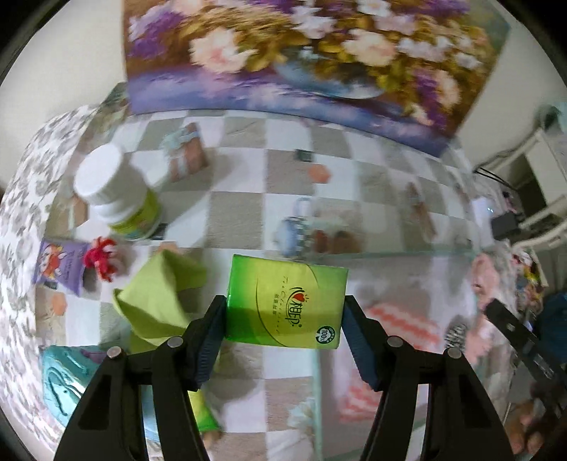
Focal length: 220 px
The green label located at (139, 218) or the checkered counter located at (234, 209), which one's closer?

The green label is closer to the camera.

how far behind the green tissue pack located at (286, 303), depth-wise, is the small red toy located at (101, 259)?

Just about 5.8 cm.

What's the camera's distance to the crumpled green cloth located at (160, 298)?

It's 16.0 cm away.

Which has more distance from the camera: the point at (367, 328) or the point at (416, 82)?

I'd go with the point at (416, 82).

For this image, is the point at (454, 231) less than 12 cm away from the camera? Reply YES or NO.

NO.

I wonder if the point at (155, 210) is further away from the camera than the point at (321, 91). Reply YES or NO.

NO.

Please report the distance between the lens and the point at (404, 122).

Maybe 29.5 cm.

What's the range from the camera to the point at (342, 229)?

It's about 25.0 cm away.

